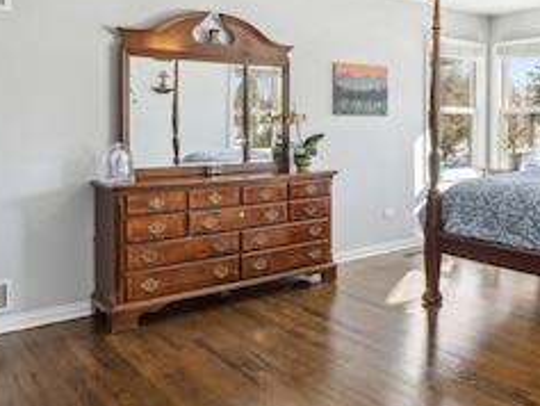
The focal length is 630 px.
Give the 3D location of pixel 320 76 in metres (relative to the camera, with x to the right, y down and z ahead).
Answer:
(0.44, -1.07, 5.28)

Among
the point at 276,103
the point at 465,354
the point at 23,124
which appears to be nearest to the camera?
the point at 465,354

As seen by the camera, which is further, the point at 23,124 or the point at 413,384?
the point at 23,124

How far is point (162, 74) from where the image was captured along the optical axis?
453 cm

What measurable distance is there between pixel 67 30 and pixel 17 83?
1.45ft

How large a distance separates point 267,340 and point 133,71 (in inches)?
78.5

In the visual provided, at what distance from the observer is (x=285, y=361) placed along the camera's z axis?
341 centimetres

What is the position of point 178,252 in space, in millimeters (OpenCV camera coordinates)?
(-532, 288, 4304)

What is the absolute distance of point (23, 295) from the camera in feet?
14.0

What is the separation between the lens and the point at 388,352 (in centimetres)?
342

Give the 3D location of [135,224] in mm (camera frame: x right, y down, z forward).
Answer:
(-769, 107, 4154)

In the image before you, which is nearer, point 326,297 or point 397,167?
point 326,297

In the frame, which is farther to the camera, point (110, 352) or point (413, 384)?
point (110, 352)

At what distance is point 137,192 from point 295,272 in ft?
4.29

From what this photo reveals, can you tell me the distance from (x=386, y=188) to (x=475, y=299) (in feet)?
5.88

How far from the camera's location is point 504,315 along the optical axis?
3.87 metres

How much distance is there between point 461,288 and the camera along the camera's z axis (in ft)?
14.9

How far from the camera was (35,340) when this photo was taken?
4023 millimetres

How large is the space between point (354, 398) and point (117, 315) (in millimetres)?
1737

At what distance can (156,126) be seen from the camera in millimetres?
4576

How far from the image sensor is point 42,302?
433 centimetres

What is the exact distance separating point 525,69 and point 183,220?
395cm

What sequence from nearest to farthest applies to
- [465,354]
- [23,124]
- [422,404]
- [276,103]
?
[422,404] → [465,354] → [23,124] → [276,103]
